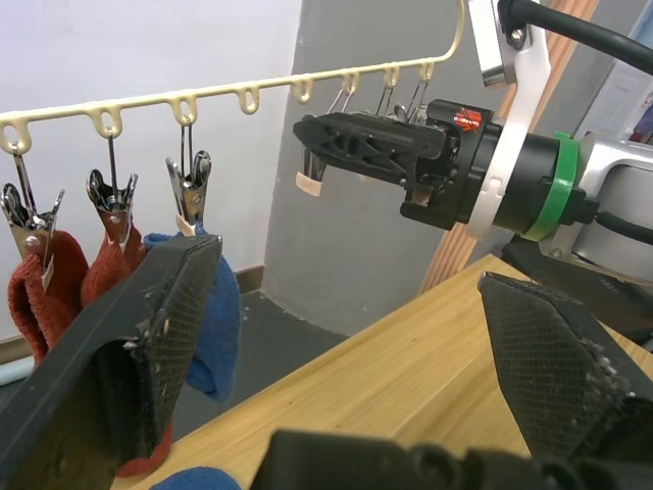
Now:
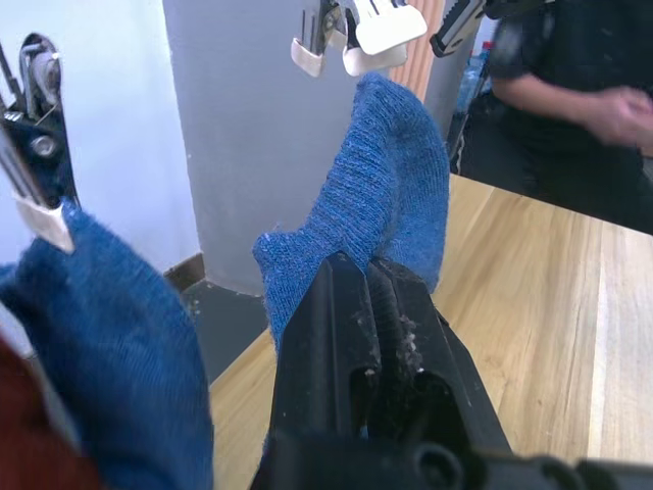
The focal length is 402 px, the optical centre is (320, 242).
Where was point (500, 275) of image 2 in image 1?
hidden
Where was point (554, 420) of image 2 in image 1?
out of view
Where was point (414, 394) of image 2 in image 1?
on the gripper
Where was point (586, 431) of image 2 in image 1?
out of view
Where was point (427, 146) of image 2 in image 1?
moved
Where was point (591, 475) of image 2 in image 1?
on the gripper
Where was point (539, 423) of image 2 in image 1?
out of view
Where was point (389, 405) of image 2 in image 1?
on the gripper
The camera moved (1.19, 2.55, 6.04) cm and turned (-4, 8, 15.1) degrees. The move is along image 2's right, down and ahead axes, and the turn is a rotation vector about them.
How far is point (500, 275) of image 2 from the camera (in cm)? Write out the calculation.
Match in image 1: hidden, so can't triangulate
Depth ≈ 41.1 cm
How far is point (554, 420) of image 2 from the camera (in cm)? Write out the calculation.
Match in image 1: out of view, so can't triangulate
Depth ≈ 28.1 cm
